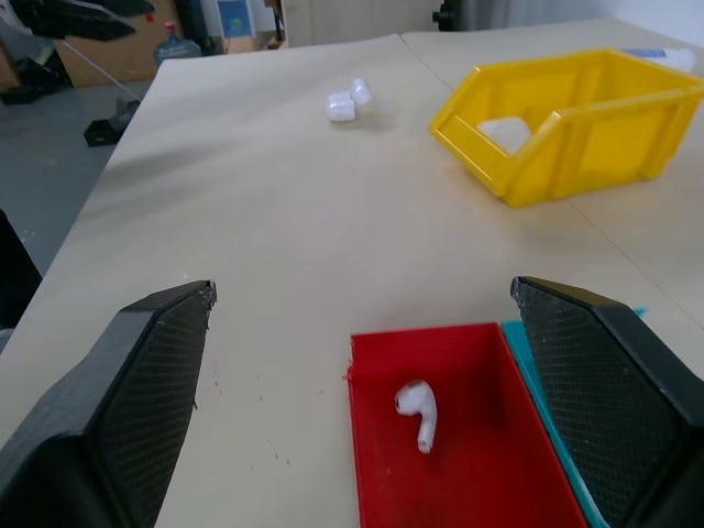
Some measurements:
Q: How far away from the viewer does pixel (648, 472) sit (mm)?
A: ~61 mm
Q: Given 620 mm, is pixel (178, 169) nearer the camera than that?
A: yes
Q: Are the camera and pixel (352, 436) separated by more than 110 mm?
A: yes
